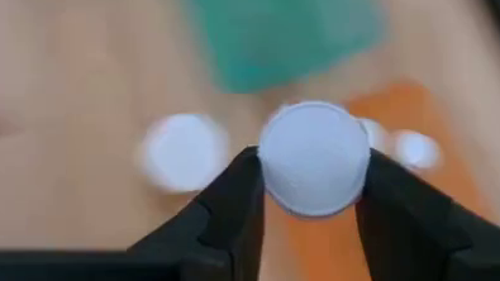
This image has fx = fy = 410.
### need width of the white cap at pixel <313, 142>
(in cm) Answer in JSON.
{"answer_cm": 2.4}

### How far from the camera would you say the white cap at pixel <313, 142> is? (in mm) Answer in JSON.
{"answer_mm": 89}

